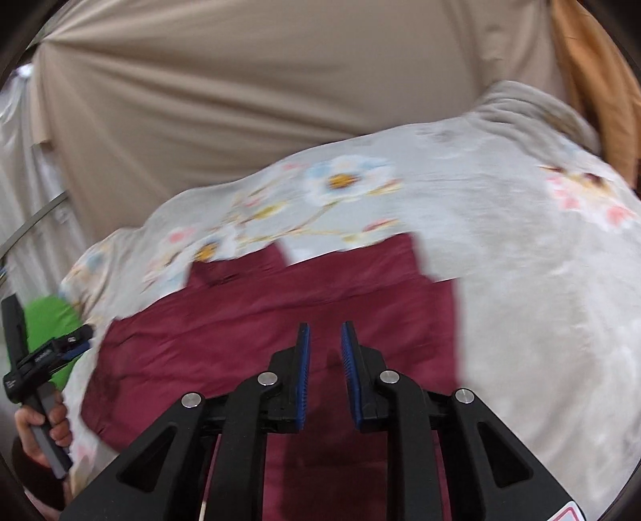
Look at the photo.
From the camera's viewpoint, the farther of pixel (x=399, y=168) and pixel (x=483, y=229) is pixel (x=399, y=168).
The distance between the lens and pixel (x=284, y=404) is 2.7 inches.
The depth of pixel (x=466, y=328) is 6.8 inches.
How much farther pixel (x=444, y=198) is than pixel (x=258, y=395) from the camera: 9.1 inches.
Pixel (x=391, y=88) sits 17.2 inches from the camera.
